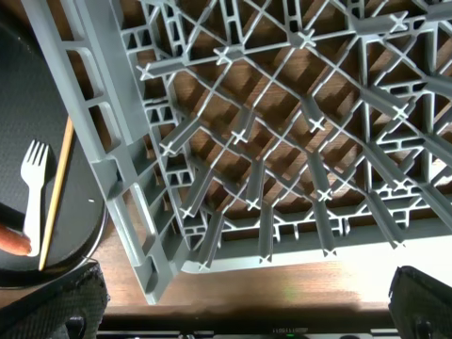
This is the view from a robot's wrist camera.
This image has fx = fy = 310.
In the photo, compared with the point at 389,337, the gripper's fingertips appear higher.
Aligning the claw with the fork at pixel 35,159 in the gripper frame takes 9.1 inches to the left and 2.2 inches down.
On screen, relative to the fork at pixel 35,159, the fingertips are lower.
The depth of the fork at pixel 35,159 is 12.9 inches.
